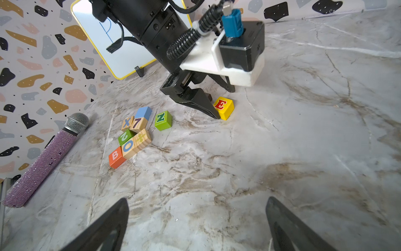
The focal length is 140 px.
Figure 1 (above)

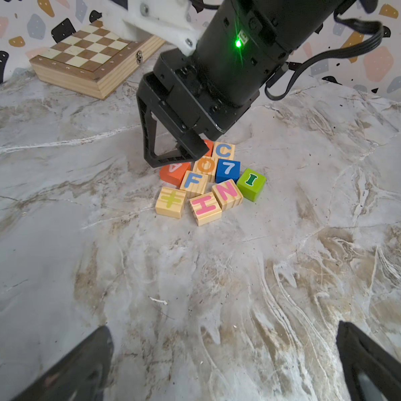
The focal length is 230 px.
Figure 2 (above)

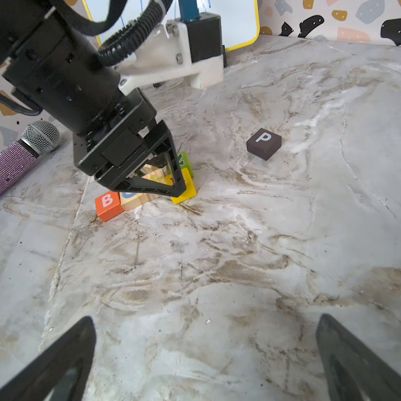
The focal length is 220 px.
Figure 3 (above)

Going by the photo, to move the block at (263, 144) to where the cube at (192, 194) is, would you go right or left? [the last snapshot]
left

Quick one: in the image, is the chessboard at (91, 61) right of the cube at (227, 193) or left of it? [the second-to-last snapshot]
left

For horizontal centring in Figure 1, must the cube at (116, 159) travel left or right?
right

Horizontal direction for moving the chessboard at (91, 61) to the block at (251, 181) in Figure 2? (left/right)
right

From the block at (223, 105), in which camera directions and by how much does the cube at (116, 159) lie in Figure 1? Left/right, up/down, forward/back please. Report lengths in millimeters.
203 millimetres to the left / 93 millimetres down / 38 millimetres forward

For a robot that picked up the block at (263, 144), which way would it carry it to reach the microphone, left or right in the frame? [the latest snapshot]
left

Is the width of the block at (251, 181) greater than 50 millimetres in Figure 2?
no

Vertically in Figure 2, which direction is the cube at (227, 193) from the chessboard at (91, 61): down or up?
down

